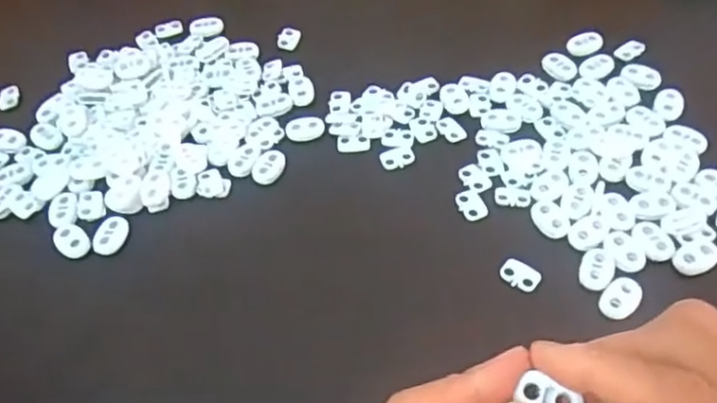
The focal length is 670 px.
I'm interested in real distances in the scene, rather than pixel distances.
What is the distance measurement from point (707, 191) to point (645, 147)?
0.040 meters

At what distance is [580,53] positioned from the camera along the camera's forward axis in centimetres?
41.4

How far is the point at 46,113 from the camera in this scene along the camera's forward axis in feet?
1.352

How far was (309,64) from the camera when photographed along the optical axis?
434 millimetres

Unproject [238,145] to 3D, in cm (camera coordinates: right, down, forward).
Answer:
(-7.0, -3.3, 38.8)

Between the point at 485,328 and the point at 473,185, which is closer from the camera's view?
the point at 485,328

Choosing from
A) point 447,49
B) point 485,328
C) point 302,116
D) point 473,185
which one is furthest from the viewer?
point 447,49

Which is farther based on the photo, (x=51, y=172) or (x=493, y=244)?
(x=51, y=172)

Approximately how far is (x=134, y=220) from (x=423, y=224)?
0.156 m

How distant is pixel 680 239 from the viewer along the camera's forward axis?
0.326 metres

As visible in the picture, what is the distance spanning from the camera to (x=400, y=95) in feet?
1.333

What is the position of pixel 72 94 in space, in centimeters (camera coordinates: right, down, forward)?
(-18.0, -6.7, 41.9)

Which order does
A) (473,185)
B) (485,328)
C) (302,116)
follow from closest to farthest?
(485,328)
(473,185)
(302,116)

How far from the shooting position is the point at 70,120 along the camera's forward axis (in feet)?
1.329

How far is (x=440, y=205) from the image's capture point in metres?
0.355

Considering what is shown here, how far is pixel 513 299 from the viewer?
0.319 m

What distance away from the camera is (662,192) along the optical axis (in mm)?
342

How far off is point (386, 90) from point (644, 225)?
0.168 m

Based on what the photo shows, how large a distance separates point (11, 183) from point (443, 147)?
246mm

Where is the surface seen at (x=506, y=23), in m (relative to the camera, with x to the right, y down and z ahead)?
(0.107, -0.129, 0.482)

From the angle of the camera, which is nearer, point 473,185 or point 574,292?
point 574,292

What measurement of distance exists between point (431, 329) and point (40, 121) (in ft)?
0.888

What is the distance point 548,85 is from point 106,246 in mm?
269
